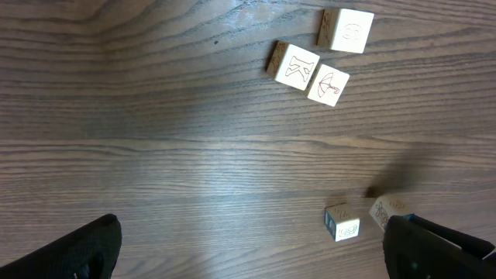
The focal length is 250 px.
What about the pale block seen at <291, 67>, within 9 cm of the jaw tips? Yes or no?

No.

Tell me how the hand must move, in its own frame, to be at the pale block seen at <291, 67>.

3.4 cm right, 3.6 cm up, 13.5 cm forward.

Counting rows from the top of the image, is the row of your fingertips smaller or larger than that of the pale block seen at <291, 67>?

Larger.

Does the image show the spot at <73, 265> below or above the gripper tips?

Below.

